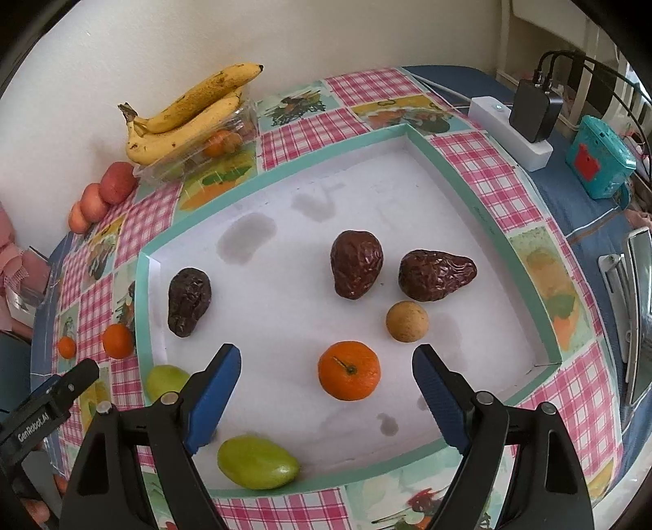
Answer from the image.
**Question:** Which edge should a side-to-side scan start from, left or right, if the white power strip is meant to come ahead of the orange seen at (x=349, y=367)?
**Answer:** right

**Question:** When the orange seen at (x=349, y=367) is pulled away from the white power strip, which side of the orange seen at (x=349, y=367) goes last, left or right?
**Answer:** right

**Question:** Which fits the blank to make this true, farther from or closer to: 'the orange seen at (x=349, y=367) is ___ the camera than the white power strip'?
**Answer:** closer to

**Question:** Using a camera frame where z increases straight out from the lens, is the z value of the orange seen at (x=349, y=367) larger than that of the white power strip?
**Answer:** no

